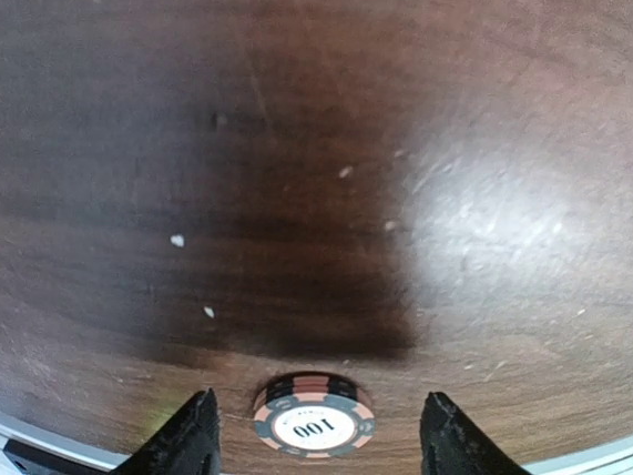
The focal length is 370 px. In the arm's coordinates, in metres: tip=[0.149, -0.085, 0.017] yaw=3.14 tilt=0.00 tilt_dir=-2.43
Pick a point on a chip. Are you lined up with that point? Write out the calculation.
Chip: at (312, 414)
Spot straight below the gripper: (319, 383)
Offset right in the image ≈ -0.002 m
Offset up in the image ≈ -0.013 m
Image right, in the arm's axes = (cos(yaw), sin(yaw)) = (cos(3.14), sin(3.14)) = (-1.000, 0.002)
Image up, in the arm's axes = (-sin(yaw), cos(yaw)) = (-0.002, -1.000)
Move = offset right × image right + offset up × image up = -0.002 × (-1.000, 0.002) + (-0.013) × (-0.002, -1.000) = (0.002, 0.013) m
New position = tip + move = (0.149, -0.085) + (0.002, 0.013) = (0.151, -0.072) m
Length of the move = √(0.002² + 0.013²) = 0.013 m
Lined up (within 0.02 m)? 0.013 < 0.02, so yes
